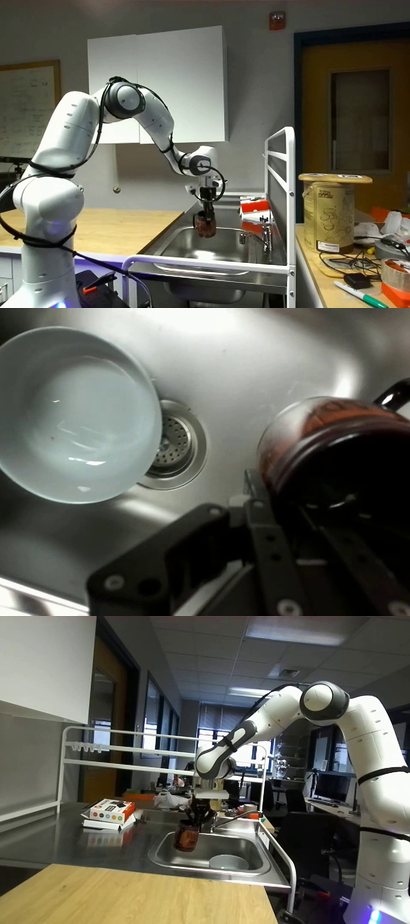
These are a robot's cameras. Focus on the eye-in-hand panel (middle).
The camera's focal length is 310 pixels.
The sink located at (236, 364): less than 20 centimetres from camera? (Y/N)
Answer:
N
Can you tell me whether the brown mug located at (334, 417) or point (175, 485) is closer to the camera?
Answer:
brown mug located at (334, 417)
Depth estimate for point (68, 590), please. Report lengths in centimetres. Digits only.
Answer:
30.4
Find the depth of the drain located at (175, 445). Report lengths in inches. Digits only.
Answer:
15.5
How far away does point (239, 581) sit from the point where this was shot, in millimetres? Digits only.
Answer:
89
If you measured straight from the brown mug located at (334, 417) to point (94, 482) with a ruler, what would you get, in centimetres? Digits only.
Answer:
30.0
